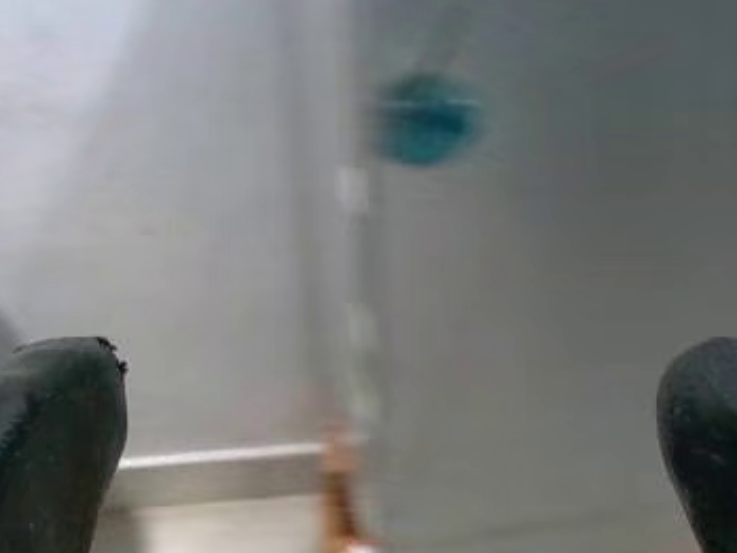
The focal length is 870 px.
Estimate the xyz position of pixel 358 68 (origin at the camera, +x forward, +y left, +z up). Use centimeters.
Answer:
(59.2, 0.7, 13.9)

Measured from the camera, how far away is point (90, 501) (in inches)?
3.49

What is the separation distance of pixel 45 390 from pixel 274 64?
998 millimetres

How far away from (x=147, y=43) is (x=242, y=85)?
119 mm

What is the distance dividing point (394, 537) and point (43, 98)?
2.158 feet

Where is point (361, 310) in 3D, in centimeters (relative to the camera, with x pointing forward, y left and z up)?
(70.7, 0.7, -2.9)

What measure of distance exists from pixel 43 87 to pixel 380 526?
0.647 meters

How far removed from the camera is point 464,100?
60.1 centimetres

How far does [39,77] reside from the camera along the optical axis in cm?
101.5

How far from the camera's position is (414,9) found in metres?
0.573

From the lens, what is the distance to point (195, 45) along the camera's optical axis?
3.345ft

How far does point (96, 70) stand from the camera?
1.018 meters

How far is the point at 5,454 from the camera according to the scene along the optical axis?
68mm

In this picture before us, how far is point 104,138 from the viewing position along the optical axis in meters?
1.050

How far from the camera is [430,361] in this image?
0.688 m

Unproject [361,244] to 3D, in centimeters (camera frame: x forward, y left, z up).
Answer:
(67.5, 0.7, 2.3)
